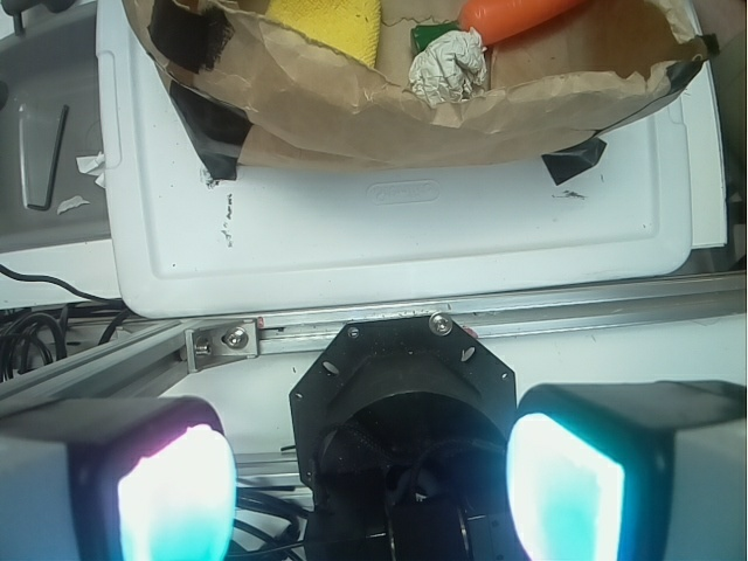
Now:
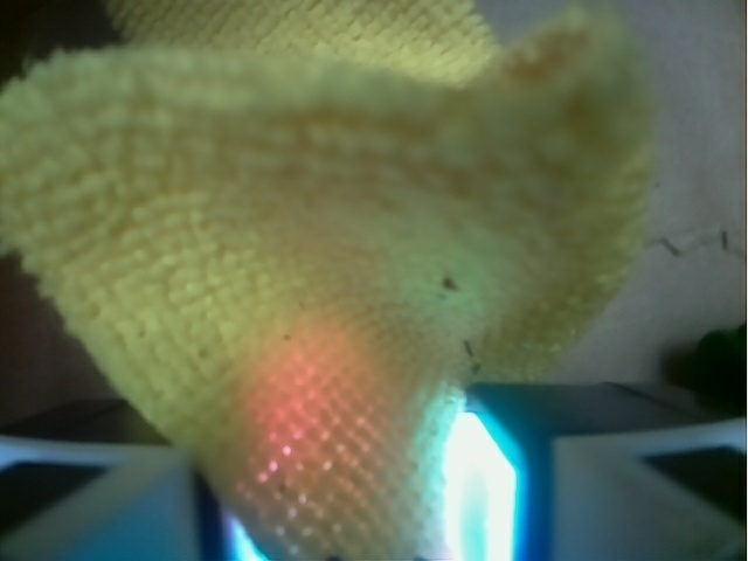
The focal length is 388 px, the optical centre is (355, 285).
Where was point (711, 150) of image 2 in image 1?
out of view
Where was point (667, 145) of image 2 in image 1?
out of view
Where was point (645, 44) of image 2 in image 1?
out of view
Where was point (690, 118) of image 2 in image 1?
out of view
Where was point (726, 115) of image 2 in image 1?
out of view
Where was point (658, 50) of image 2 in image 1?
out of view
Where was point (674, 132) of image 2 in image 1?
out of view
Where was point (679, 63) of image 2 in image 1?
out of view
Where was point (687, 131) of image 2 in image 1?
out of view
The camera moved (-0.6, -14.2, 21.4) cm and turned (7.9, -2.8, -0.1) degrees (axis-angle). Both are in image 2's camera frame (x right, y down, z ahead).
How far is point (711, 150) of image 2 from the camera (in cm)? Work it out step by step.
Same point in image 1: out of view, so can't triangulate
Depth by eye ≈ 6.9 cm
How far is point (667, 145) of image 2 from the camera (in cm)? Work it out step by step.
Same point in image 1: out of view, so can't triangulate
Depth by eye ≈ 7.0 cm
